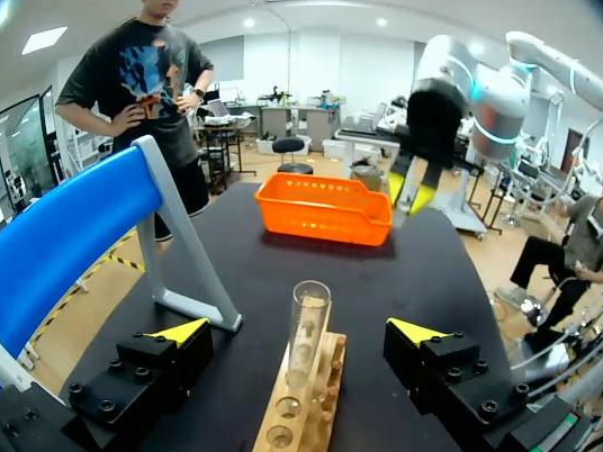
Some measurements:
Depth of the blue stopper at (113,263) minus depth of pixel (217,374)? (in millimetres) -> not in the image
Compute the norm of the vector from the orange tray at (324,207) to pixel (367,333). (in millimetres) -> 245mm
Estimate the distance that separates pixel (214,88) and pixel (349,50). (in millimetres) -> 3291mm
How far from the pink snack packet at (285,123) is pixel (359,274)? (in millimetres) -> no pink snack packet in this image
